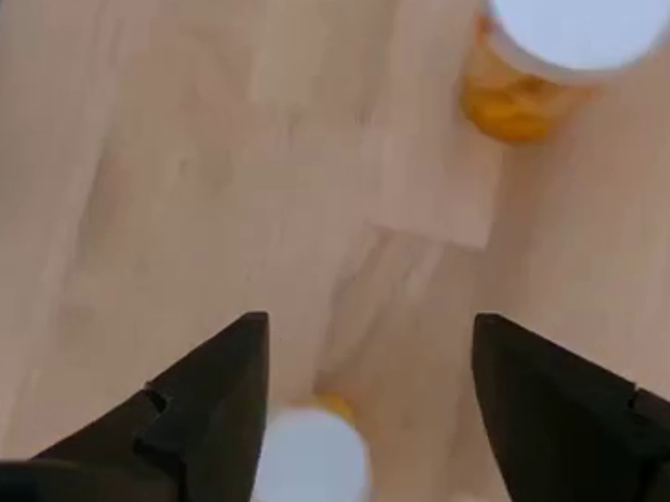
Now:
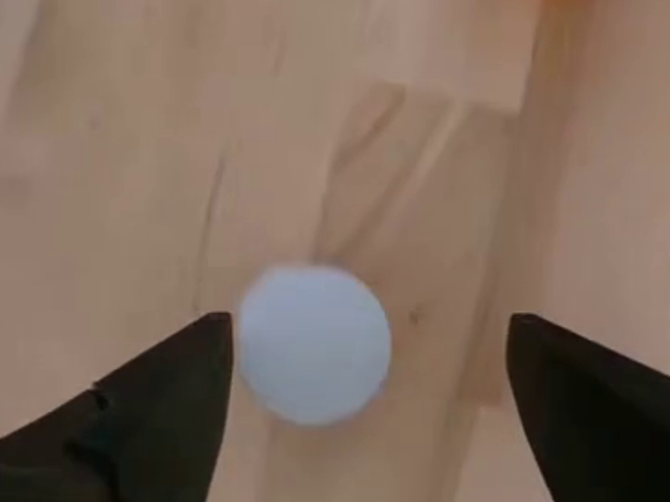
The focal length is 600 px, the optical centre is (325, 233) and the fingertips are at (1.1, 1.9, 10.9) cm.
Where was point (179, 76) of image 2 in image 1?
[208, 224]
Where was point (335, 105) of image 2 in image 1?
[334, 247]
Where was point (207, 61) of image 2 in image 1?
[230, 211]
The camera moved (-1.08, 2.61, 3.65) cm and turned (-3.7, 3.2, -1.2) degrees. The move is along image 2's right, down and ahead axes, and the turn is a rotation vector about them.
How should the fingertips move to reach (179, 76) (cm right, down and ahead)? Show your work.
In image 1: (208, 224)
Lens distortion: small
With the camera's turn undone = (208, 224) rotated by (3.7, -3.2, 1.2) degrees = (173, 182)
Shift in y = 182 - 76 = 106 px
Pixels from centre = 182 - 233 = -51 px
Depth = (focal length * move down - pixels from centre * move ahead) / shift = (600 * 2.61 - (-51) * 3.65) / 106 = (1566 - (-186.15)) / 106 = 1752.15 / 106 = 16.5 cm
Right of the camera = (x - centre x) * depth / focal length = (179 - 325) * 16.5 / 600 = -4.0 cm
Down from the camera = (y - centre y) * depth / focal length = (76 - 233) * 16.5 / 600 = -4.3 cm
Offset = (right, down, depth) - fingertips = (-4.0, -4.3, 16.5) - (1.1, 1.9, 10.9) = (-5.1, -6.2, 5.6) cm
Is that point where the fingertips would close? no
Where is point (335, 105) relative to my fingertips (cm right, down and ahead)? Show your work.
In image 1: (334, 247)
Lens distortion: small
With the camera's turn undone = (334, 247) rotated by (3.7, -3.2, 1.2) degrees = (301, 208)
Shift in y = 208 - 105 = 103 px
Pixels from centre = 208 - 233 = -25 px
Depth = (focal length * move down - pixels from centre * move ahead) / shift = (600 * 2.61 - (-25) * 3.65) / 103 = (1566 - (-91.25)) / 103 = 1657.25 / 103 = 16.1 cm
Right of the camera = (x - centre x) * depth / focal length = (335 - 325) * 16.1 / 600 = 0.3 cm
Down from the camera = (y - centre y) * depth / focal length = (105 - 233) * 16.1 / 600 = -3.4 cm
Offset = (right, down, depth) - fingertips = (0.3, -3.4, 16.1) - (1.1, 1.9, 10.9) = (-0.8, -5.3, 5.2) cm
Is that point where the fingertips would close? no
